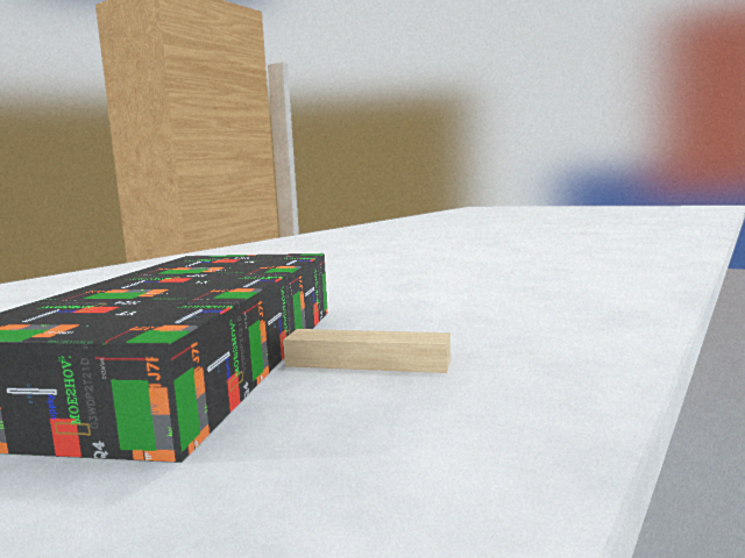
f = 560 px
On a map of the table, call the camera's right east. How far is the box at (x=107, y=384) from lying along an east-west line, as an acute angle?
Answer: roughly 81 deg
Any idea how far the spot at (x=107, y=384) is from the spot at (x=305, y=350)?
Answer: roughly 0.129 m
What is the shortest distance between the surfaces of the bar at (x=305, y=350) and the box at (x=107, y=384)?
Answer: roughly 0.005 m
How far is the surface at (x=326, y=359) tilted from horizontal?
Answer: roughly 90 deg
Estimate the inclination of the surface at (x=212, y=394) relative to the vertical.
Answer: roughly 0 deg
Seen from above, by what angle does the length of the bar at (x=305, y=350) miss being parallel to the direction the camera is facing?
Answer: roughly 76 deg
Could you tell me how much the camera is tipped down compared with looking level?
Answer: roughly 11 deg
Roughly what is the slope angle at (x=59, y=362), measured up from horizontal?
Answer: roughly 90 deg
